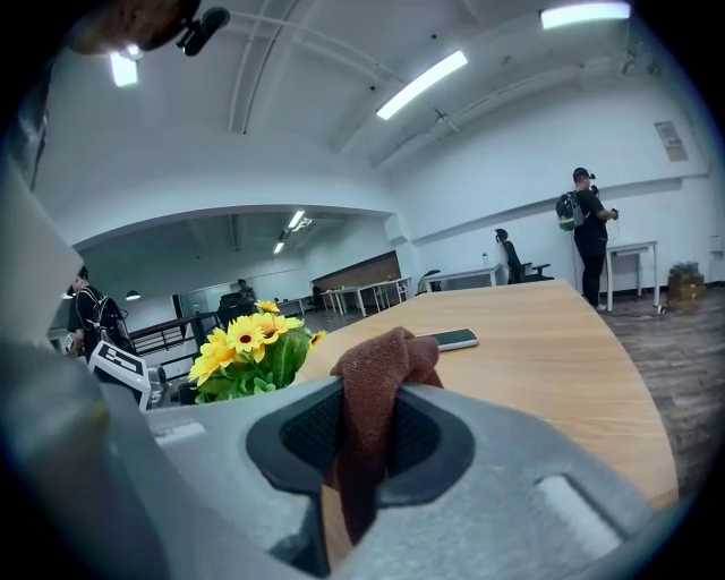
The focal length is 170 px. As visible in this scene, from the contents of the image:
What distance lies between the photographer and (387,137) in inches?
96.66

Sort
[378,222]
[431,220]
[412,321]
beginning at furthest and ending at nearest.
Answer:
[378,222], [431,220], [412,321]

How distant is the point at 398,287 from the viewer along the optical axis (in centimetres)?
335.5

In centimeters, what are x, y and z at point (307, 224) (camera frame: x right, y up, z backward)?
(-156.7, 178.1, -435.3)

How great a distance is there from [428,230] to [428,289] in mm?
1315

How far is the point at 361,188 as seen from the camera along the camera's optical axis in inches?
113.04

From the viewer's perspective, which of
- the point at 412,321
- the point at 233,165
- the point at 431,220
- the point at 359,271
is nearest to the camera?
the point at 412,321

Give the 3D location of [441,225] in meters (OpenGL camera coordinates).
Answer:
(1.391, 1.176, -2.867)

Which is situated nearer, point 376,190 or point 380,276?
point 376,190

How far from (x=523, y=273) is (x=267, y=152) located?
3.84 m

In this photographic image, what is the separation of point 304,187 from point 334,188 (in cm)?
53.2

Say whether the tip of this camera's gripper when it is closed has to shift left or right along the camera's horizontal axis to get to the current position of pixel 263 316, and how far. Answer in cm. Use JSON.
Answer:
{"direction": "left", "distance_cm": 13.3}

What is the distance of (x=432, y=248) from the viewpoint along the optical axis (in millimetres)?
3198

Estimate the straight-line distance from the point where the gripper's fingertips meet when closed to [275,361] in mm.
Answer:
121

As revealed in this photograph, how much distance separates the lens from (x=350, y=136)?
2210 mm

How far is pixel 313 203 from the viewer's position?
225.1 centimetres

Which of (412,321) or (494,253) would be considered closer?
(412,321)

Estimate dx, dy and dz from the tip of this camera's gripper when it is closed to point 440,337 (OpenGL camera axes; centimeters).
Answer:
(19.1, -6.2, -28.7)

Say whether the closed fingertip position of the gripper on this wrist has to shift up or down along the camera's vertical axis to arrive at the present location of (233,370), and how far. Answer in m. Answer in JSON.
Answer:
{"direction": "down", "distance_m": 0.035}

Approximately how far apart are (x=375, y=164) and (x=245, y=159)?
2.44 m

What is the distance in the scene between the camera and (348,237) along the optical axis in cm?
496.9

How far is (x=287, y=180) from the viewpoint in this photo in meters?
2.02

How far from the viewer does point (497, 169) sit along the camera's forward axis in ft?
6.11

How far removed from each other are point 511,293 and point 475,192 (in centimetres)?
256.3

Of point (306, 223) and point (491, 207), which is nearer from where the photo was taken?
point (491, 207)

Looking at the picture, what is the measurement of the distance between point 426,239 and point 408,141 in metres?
1.88

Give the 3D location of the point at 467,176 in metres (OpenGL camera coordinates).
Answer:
(1.671, 1.869, -2.244)
